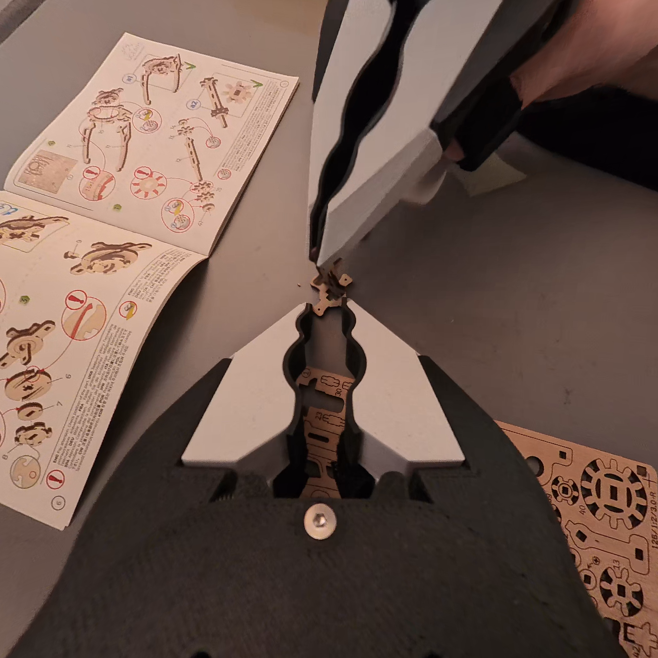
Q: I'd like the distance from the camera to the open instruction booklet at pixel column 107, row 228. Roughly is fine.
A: 16 cm.
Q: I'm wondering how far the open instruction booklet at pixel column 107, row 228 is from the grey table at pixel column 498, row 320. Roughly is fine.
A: 23 cm.
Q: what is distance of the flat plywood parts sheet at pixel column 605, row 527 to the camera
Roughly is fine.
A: 13 cm.
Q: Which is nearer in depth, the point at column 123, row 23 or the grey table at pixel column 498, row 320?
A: The grey table at pixel column 498, row 320.
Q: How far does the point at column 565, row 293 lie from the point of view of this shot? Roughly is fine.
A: 16 cm.
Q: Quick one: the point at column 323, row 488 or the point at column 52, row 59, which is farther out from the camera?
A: The point at column 52, row 59.
